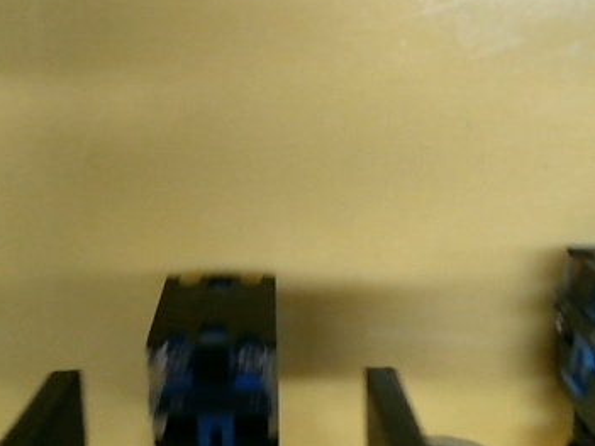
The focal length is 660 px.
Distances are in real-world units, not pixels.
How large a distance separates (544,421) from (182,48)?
0.477 feet

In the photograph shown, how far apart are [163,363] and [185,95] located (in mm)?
63

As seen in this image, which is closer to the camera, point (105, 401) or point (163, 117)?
point (163, 117)

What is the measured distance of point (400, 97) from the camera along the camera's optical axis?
16.0 cm

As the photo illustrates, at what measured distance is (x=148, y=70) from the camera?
0.16 meters

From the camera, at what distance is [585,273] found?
16.5 cm

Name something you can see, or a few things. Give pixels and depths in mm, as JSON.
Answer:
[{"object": "tray", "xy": [227, 85], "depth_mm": 158}, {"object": "yellow-capped button", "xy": [211, 375], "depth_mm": 146}]

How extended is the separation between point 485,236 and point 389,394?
0.175ft

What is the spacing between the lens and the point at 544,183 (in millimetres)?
169

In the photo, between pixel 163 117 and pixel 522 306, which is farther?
pixel 522 306

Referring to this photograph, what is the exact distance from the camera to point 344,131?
0.16 meters

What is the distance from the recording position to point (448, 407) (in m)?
0.19

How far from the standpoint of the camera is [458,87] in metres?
0.16

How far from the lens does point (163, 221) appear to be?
0.17m

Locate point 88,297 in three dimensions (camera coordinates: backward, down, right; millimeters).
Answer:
(-180, 20, -57)

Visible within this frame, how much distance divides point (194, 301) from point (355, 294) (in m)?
0.04

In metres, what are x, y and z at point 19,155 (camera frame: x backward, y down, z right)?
(-0.164, -0.017, -0.071)
